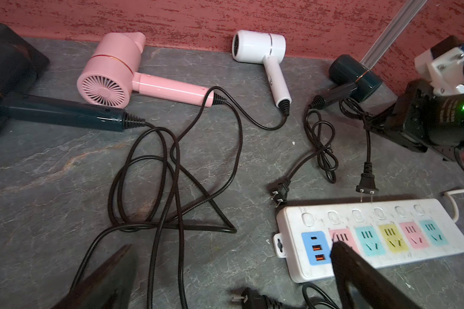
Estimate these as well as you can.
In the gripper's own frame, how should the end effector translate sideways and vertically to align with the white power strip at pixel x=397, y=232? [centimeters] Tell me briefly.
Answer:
Move 23.4 cm to the right and 15.0 cm down.
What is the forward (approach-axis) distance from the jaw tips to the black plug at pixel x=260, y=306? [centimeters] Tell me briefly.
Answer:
Close to 4.7 cm.
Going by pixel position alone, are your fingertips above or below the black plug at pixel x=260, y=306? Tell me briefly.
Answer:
In the photo, the fingertips are above the black plug at pixel x=260, y=306.
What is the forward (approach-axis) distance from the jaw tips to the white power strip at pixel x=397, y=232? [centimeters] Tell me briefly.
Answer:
Close to 13.4 cm.
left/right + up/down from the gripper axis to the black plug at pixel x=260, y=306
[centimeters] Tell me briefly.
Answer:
Jog 2.7 cm to the right and 14.7 cm down.
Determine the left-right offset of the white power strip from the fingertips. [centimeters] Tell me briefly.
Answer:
It comes to 23.4 cm to the right.
